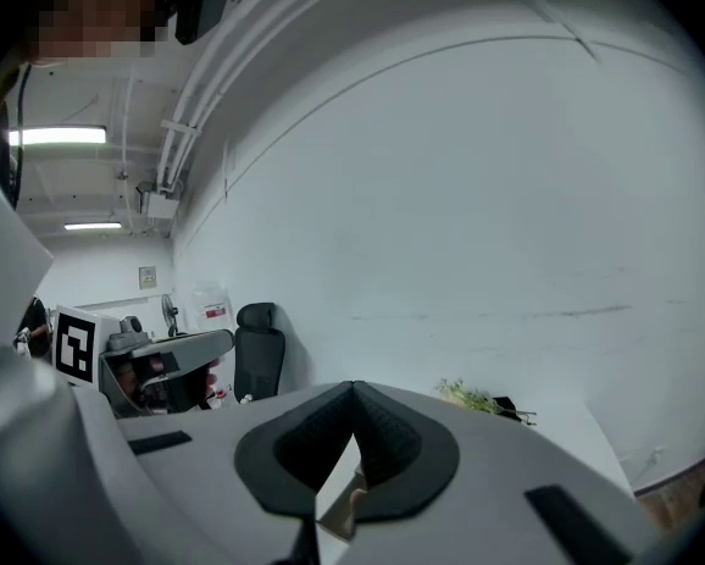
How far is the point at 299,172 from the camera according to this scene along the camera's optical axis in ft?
2.954

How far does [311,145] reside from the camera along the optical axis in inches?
33.25

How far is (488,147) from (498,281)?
43.6 cm

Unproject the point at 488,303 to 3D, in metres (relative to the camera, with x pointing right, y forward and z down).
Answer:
(0.415, 0.483, 0.059)

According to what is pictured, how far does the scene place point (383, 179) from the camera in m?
0.650

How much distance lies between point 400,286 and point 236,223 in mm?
1411

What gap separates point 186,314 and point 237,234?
3.054m

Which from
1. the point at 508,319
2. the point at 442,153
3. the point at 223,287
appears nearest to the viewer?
the point at 508,319

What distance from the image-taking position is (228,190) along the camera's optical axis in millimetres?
1441

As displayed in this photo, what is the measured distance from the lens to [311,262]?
0.872 metres

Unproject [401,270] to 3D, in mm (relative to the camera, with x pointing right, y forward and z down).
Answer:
(174, 635, -44)

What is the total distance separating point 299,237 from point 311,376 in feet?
2.460

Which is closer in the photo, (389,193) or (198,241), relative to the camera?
(389,193)

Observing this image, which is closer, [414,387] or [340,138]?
[414,387]

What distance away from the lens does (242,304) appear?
1.324 meters

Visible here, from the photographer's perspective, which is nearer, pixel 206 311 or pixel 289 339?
pixel 289 339

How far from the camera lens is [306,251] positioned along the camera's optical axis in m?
0.887

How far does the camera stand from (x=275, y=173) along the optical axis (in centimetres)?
102.3

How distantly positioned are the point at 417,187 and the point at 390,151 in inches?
7.60

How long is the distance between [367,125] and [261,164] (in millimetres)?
852

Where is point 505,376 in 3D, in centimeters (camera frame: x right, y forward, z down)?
(49.3, 44.4, 29.6)

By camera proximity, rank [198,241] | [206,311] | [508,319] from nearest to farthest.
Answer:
[508,319] → [206,311] → [198,241]

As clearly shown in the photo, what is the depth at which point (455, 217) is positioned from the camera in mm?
525
